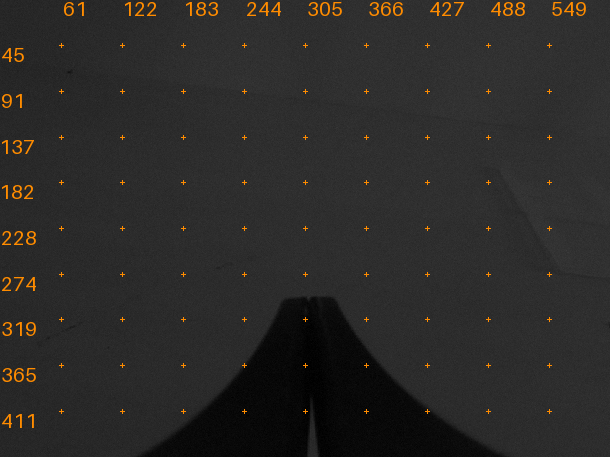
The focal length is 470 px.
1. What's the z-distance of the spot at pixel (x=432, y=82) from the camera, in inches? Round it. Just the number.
27
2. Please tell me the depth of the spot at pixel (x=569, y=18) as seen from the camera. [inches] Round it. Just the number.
25
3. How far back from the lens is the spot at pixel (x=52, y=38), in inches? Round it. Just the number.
25
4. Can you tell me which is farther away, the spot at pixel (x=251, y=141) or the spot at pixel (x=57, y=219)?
spot at pixel (x=251, y=141)
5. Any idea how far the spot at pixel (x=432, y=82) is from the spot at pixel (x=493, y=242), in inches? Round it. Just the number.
12
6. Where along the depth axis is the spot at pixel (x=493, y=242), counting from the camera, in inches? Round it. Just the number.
18
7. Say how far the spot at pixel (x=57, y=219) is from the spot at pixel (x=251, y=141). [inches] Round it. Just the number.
9
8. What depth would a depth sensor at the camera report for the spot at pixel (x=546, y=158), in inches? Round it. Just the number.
25
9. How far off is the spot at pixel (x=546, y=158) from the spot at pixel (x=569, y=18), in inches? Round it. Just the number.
7
